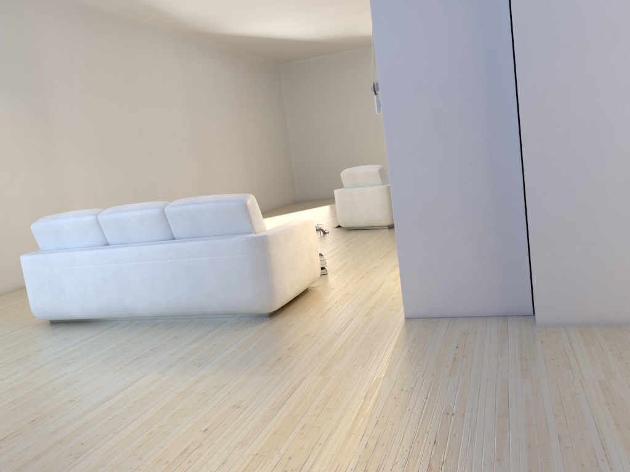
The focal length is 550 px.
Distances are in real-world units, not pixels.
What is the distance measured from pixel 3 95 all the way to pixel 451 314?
18.6 feet

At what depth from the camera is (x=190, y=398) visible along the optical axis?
8.16ft

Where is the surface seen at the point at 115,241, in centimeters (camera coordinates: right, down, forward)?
(-146, 4, 400)

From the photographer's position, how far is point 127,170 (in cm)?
811

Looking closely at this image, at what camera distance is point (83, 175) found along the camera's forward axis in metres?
7.26

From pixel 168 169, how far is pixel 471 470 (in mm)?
8183

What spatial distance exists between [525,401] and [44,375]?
2.54 metres

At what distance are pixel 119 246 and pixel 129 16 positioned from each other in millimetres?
5867

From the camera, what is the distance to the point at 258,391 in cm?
247

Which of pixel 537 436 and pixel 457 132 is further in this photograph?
pixel 457 132

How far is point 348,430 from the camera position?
201 cm

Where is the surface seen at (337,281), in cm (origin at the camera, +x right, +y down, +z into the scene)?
(18, 37, 449)

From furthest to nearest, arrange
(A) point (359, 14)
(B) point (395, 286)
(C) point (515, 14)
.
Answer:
1. (A) point (359, 14)
2. (B) point (395, 286)
3. (C) point (515, 14)

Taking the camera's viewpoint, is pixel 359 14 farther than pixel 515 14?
Yes

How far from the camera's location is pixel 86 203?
7.27m

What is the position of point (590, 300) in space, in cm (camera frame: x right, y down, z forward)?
(138, 32, 273)

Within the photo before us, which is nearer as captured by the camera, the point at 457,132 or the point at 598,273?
the point at 598,273

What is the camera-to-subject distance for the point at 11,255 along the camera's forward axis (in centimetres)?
613

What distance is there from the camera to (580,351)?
2.44 meters

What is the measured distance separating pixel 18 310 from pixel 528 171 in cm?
451

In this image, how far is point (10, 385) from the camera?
9.80 ft

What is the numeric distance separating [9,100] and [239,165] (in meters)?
5.57

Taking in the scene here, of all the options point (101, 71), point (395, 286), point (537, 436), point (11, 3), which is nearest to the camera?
point (537, 436)
